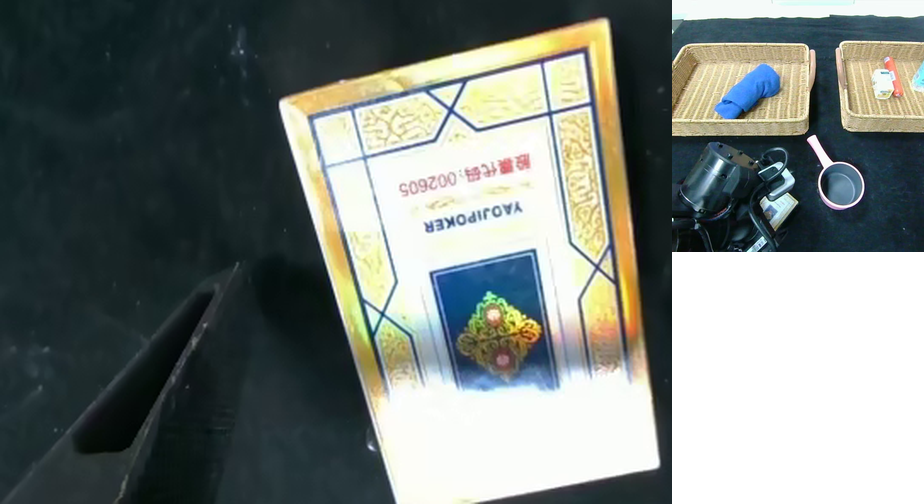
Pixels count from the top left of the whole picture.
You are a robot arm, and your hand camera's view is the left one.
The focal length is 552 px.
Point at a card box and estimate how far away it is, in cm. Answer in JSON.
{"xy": [473, 268], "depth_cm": 11.2}
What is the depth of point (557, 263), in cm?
11.2
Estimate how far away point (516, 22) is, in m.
0.11
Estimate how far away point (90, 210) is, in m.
0.12
